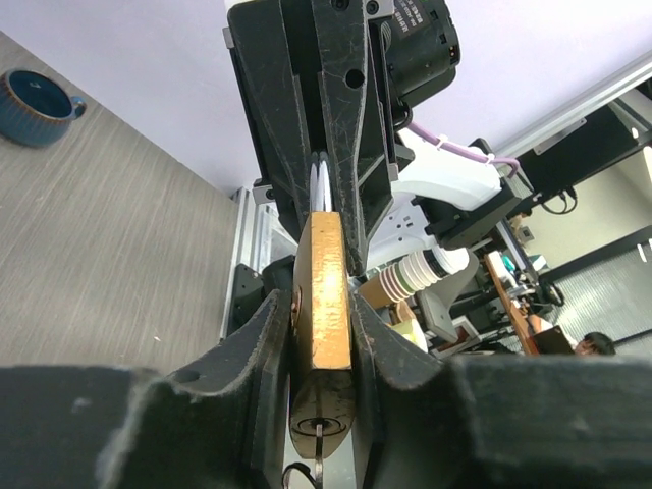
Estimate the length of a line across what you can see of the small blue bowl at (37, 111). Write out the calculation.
True size ≈ 9.4 cm
Opposite edges: (18, 143), (50, 80)
Size in the image = √((50 − 18)² + (143 − 80)²) = 71 px
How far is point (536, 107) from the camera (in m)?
0.78
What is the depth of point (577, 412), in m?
0.03
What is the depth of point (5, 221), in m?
0.44
